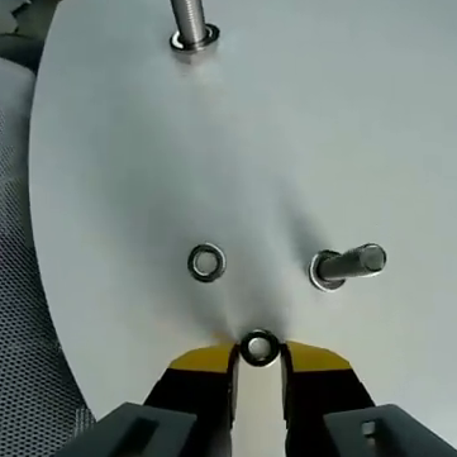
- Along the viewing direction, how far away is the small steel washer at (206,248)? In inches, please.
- 5 in
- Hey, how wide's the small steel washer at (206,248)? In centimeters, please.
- 2 cm
